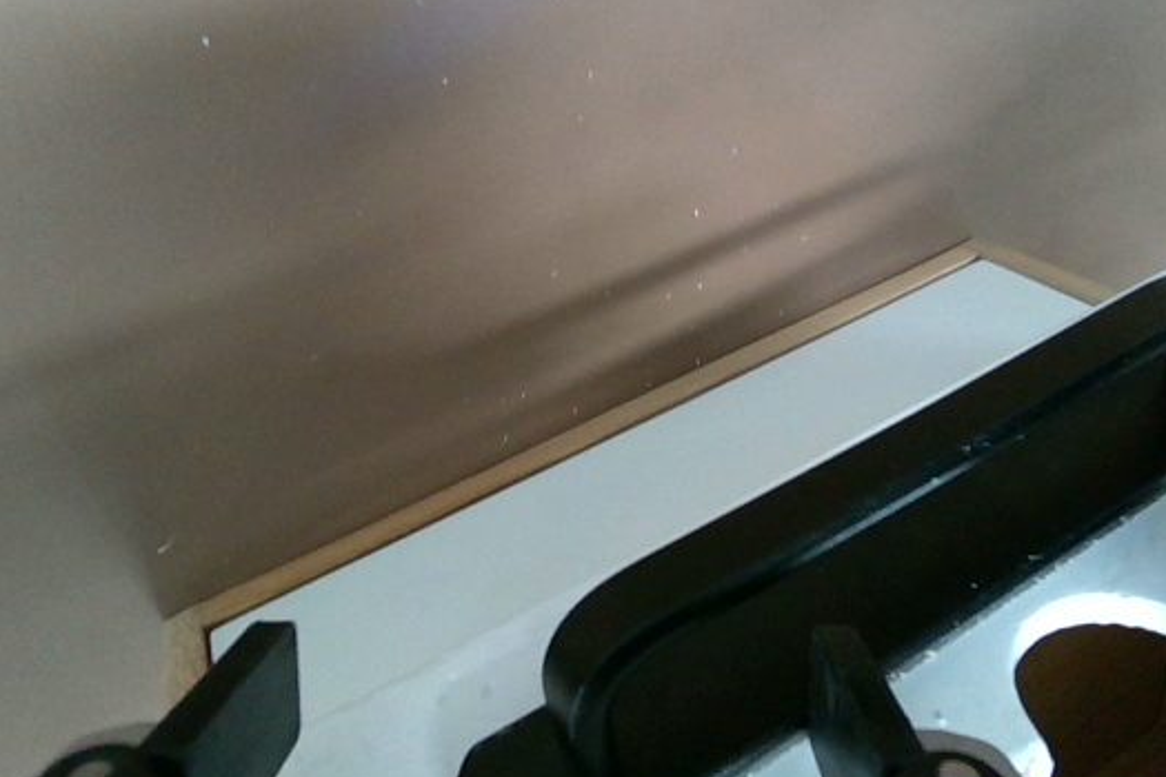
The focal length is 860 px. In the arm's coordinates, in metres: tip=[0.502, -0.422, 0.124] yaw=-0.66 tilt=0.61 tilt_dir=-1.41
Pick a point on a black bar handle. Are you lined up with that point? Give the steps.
Black bar handle: at (891, 511)
Where the gripper would land if lowered vertically: (554, 643)
Offset right in the picture ≈ 0.060 m
Offset up in the picture ≈ 0.025 m
Picture right, in the arm's axes = (cos(yaw), sin(yaw)) = (cos(-0.66), sin(-0.66)) = (0.790, -0.613)
Picture up, in the arm's axes = (-sin(yaw), cos(yaw)) = (0.613, 0.790)
Move = offset right * picture right + offset up * picture up = 0.060 * (0.790, -0.613) + 0.025 * (0.613, 0.790) = (0.063, -0.017) m
Target = tip + move = (0.502, -0.422) + (0.063, -0.017) = (0.565, -0.439) m
Length of the move = sqrt(0.063^2 + (-0.017)^2) = 0.065 m
Lined up (within 0.02 m)? 0.065 >= 0.02, so no
